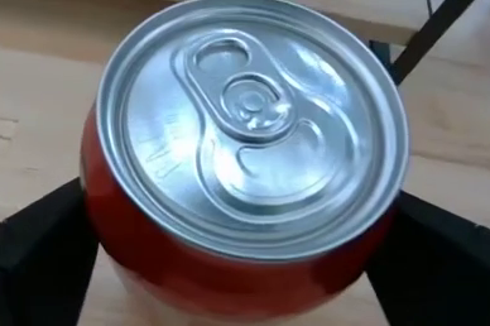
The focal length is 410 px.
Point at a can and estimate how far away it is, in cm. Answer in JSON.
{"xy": [244, 148], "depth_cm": 7.2}
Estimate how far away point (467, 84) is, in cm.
23.5
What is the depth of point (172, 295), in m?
0.074
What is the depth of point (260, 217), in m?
0.067
